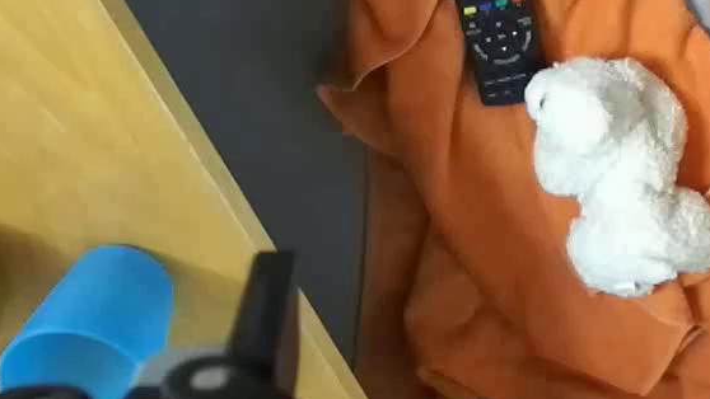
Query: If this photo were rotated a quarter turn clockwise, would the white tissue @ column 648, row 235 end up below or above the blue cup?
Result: below
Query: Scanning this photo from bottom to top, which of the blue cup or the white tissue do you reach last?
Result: the white tissue
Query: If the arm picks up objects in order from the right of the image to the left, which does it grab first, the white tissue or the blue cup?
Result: the white tissue
